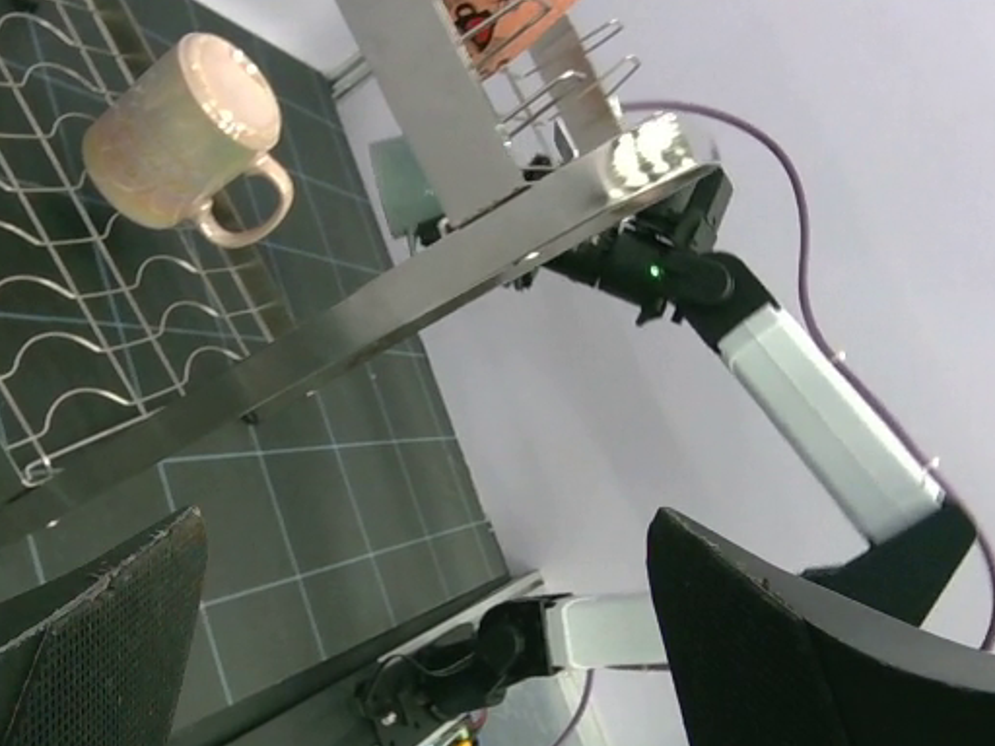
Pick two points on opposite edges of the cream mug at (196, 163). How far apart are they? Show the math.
Real span ~ 13.2 cm
Edges: (137, 223), (271, 88)
Span in pixels = sqrt((271 - 137)**2 + (223 - 88)**2) = 190 px
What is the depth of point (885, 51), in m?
0.76
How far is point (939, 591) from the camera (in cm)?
46.6
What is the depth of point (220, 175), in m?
0.51
